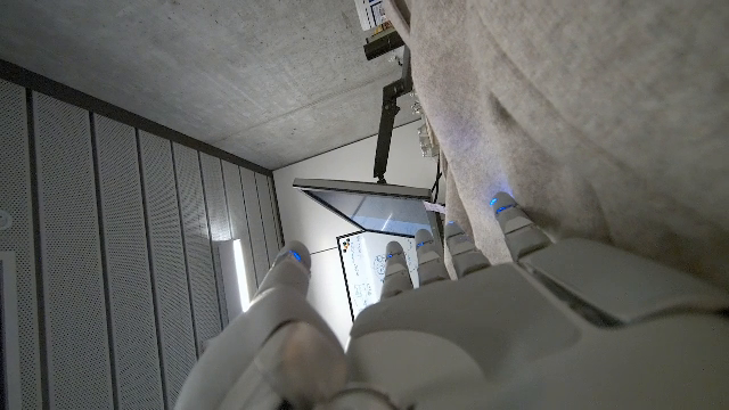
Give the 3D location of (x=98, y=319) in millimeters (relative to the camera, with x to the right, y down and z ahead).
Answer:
(-1147, 402, 1084)

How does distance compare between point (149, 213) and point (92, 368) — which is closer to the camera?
point (92, 368)

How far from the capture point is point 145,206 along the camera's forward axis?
1378 millimetres

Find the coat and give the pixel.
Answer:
(570, 103)

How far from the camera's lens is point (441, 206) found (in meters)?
0.596

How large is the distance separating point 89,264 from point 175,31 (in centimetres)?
99.5

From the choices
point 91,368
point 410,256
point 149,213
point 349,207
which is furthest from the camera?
point 410,256

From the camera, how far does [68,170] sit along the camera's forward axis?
1.105 metres

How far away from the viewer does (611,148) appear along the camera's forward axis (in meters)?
0.074

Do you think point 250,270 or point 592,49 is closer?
point 592,49

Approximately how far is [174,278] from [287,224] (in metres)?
1.165

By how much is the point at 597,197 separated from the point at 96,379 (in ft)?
5.373

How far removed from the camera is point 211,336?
62.15 inches

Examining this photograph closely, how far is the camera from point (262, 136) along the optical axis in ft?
6.584

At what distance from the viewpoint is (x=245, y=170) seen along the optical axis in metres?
2.258

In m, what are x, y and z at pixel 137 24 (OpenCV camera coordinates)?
(-0.907, -0.705, 1.002)

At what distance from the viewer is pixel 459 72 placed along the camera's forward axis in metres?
0.183

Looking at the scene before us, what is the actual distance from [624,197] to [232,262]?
1.977 m
